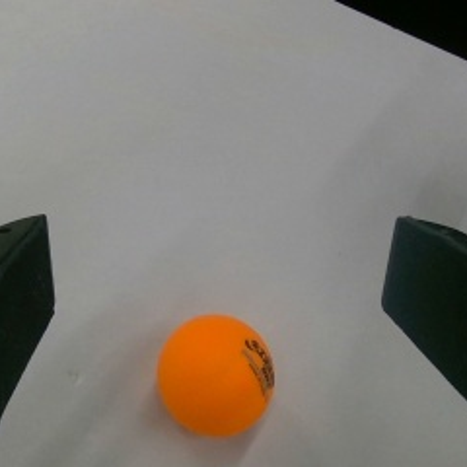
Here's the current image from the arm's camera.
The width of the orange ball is 3.8 cm.
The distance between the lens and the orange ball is 13.2 cm.
